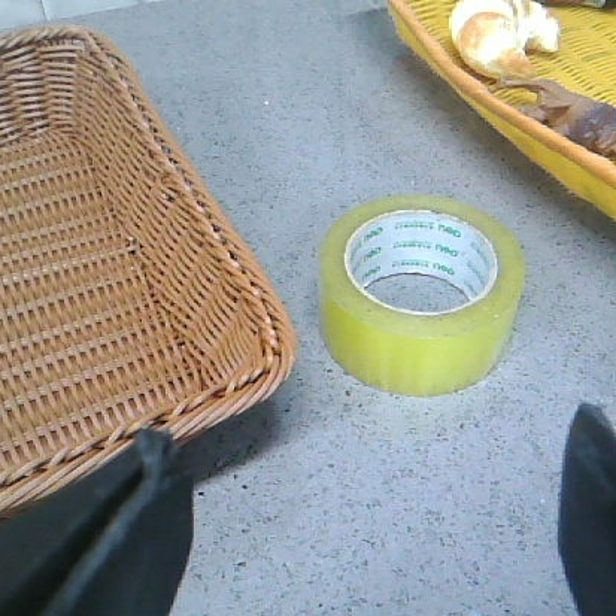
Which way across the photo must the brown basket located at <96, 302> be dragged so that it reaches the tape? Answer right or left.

Right

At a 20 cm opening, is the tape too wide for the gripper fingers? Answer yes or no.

No

